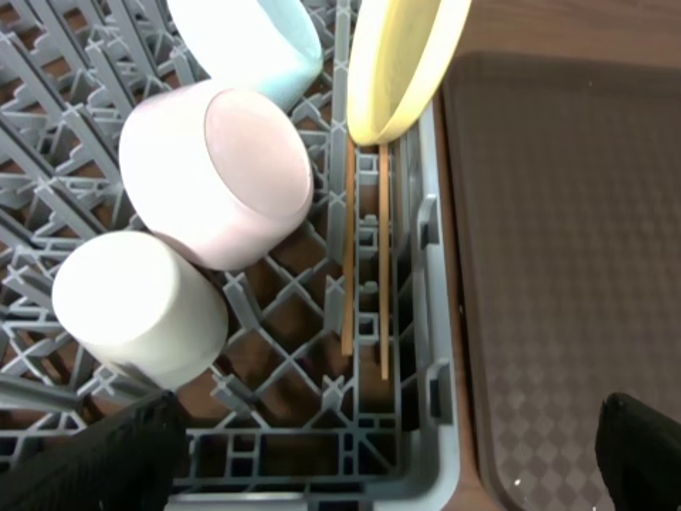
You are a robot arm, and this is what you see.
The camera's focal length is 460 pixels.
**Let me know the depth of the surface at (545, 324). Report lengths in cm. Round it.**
34 centimetres

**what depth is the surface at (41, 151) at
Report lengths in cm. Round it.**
37 centimetres

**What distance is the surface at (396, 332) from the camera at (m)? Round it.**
0.32 metres

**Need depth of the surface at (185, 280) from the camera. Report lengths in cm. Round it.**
24 centimetres

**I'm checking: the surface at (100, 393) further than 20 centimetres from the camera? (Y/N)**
Y

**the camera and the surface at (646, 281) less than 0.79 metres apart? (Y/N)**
Y

